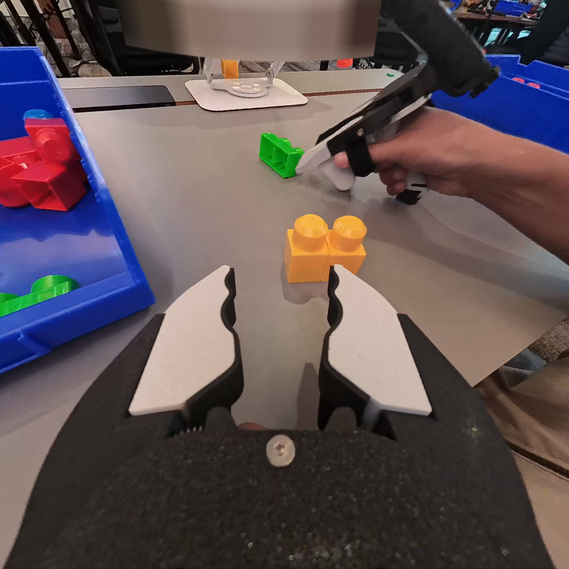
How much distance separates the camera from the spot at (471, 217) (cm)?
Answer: 31.0
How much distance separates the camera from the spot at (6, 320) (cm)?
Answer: 12.7
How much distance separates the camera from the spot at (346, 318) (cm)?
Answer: 8.9
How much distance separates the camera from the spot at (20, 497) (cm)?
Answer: 12.4
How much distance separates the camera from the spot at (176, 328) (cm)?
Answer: 8.4
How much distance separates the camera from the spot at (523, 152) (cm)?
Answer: 20.2
